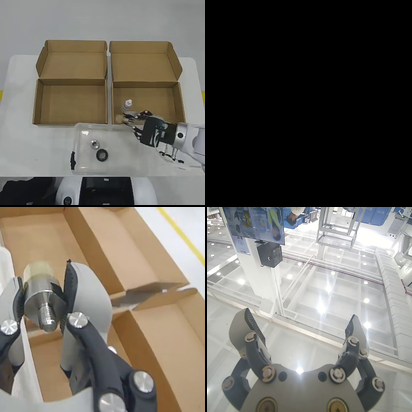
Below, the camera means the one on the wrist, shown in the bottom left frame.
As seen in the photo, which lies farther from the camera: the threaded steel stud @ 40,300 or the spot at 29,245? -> The spot at 29,245
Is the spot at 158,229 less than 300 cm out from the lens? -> Yes
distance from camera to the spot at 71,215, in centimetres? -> 48.3 cm
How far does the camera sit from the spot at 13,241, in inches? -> 16.0 in
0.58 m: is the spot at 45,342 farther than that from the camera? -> No
